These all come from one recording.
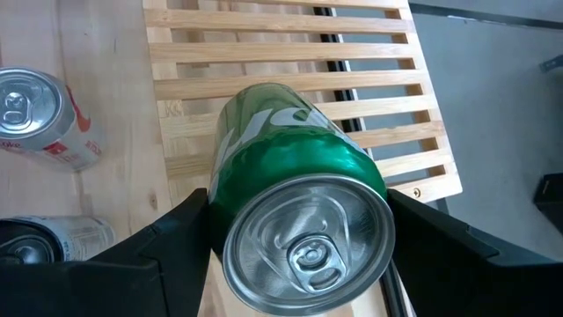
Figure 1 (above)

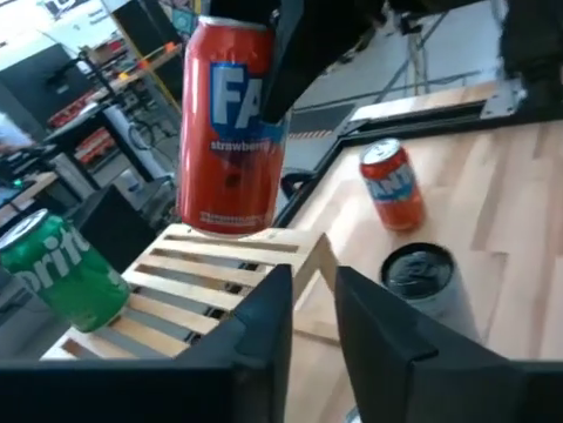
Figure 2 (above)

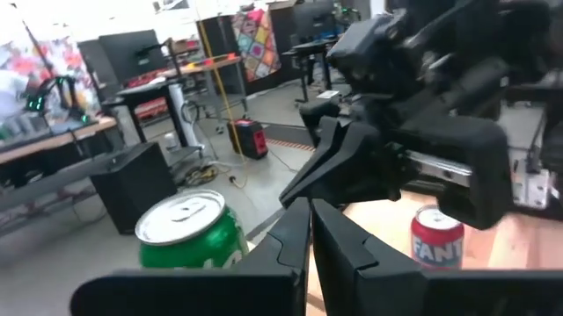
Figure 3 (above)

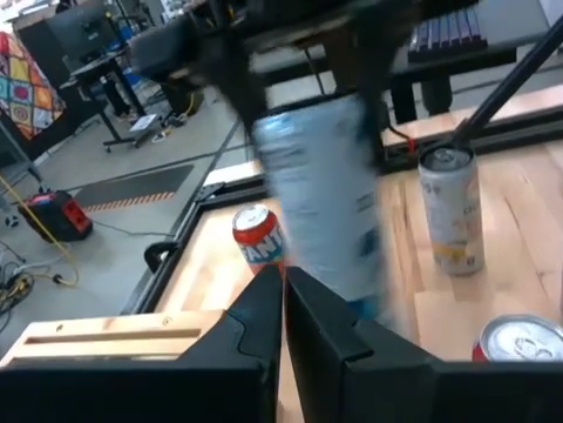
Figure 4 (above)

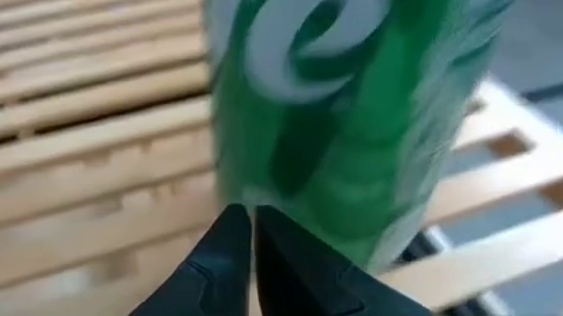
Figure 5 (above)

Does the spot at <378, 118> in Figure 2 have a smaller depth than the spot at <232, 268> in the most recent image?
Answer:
no
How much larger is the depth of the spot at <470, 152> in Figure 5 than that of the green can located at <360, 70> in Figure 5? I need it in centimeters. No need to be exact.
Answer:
10cm
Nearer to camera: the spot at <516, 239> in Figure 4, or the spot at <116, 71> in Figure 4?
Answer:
the spot at <516, 239> in Figure 4
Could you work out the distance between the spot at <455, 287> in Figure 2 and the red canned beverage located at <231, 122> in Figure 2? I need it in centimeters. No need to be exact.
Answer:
19cm
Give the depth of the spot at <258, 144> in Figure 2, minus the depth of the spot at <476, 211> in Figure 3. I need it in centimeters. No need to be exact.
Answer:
6cm
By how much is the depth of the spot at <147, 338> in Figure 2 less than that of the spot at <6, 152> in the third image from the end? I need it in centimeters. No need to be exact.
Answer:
159cm
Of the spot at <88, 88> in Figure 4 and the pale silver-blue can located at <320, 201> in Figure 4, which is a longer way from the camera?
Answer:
the spot at <88, 88> in Figure 4
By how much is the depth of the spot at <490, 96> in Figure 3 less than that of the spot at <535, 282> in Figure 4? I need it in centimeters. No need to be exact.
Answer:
22cm
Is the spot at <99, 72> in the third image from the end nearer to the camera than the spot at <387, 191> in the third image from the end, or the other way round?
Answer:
the spot at <387, 191> in the third image from the end
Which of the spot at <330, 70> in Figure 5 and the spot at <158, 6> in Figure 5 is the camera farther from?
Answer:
the spot at <158, 6> in Figure 5
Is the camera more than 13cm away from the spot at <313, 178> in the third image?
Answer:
yes
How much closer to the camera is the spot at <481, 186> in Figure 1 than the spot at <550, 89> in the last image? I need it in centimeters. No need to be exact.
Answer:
29cm
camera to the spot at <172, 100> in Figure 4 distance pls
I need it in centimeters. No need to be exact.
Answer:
441cm
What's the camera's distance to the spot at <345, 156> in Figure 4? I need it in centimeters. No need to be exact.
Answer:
19cm
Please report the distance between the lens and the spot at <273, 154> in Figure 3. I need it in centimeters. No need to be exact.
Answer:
316cm
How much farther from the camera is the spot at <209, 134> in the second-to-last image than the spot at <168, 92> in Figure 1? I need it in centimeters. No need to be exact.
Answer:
353cm
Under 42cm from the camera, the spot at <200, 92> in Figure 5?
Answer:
yes
